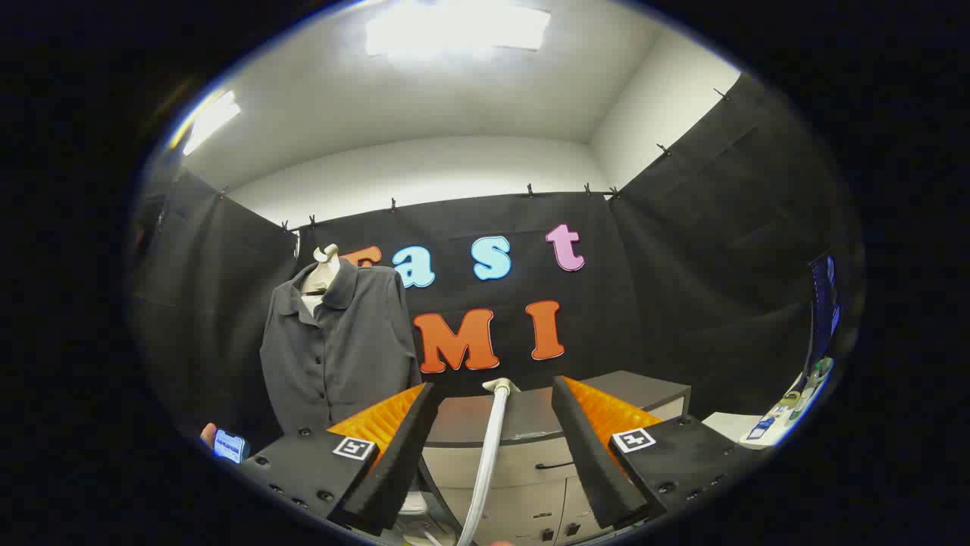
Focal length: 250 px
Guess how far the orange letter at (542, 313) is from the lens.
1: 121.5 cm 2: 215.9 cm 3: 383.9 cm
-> 1: 121.5 cm
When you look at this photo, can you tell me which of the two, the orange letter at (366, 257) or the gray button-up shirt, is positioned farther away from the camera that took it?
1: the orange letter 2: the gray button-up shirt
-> 1: the orange letter
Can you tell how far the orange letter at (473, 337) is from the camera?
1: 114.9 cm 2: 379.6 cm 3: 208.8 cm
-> 1: 114.9 cm
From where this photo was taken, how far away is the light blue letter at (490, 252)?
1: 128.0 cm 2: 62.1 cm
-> 1: 128.0 cm
